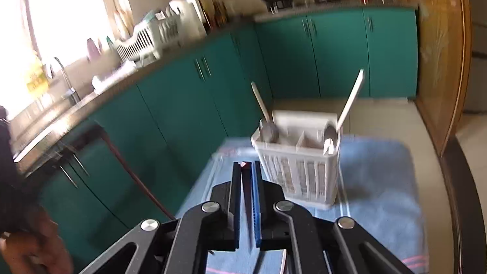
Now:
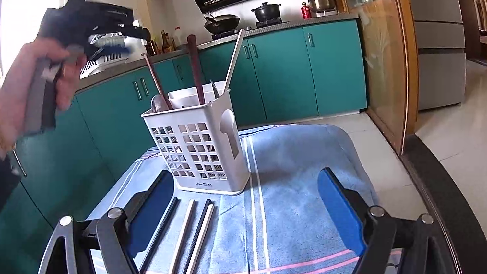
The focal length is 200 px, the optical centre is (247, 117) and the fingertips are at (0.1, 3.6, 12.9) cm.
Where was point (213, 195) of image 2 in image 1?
[308, 206]
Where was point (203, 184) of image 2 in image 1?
[300, 197]
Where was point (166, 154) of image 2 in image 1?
[272, 172]
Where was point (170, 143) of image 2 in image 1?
[280, 167]
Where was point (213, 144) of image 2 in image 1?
[326, 178]
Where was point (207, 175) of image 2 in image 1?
[308, 193]
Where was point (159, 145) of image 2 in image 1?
[266, 164]
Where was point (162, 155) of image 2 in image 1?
[265, 170]
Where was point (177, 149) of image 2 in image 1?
[286, 172]
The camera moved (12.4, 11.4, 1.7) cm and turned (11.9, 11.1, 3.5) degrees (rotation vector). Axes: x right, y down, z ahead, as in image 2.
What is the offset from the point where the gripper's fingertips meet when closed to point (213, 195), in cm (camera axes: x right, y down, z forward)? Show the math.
Same point in image 1: (308, 206)
Lens distortion: too large to triangulate
Depth ≈ 31.1 cm
Right of the camera ≈ -5.6 cm
Down from the camera ≈ 13.0 cm
Offset = (right, down, depth) - fingertips = (-5.6, 13.0, 31.1) - (0.1, 3.6, 12.9) = (-5.7, 9.4, 18.2) cm
Would the fingertips close on that exact spot? no
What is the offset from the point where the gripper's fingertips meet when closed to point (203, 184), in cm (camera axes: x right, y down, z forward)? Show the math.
Same point in image 1: (300, 197)
Lens distortion: too large to triangulate
Depth ≈ 31.9 cm
Right of the camera ≈ -7.4 cm
Down from the camera ≈ 11.4 cm
Offset = (right, down, depth) - fingertips = (-7.4, 11.4, 31.9) - (0.1, 3.6, 12.9) = (-7.5, 7.8, 19.0) cm
Would the fingertips close on that exact spot? no
